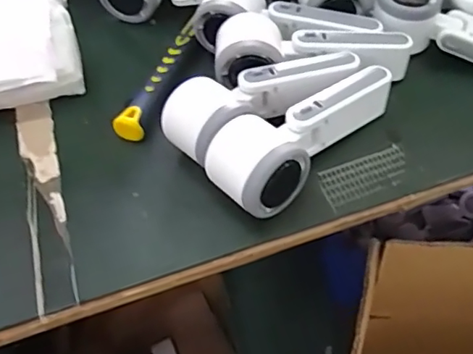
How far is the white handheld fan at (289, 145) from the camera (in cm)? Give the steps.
Edge pixels: (239, 207), (382, 66)
Real size ≈ 15.2 cm
Size in pixels = √((382 - 239)² + (207 - 66)²) = 201 px
Focal length ≈ 530 px
Distance = focal length · real size / size in pixels = 530 · 15.2 / 201 = 40.1 cm
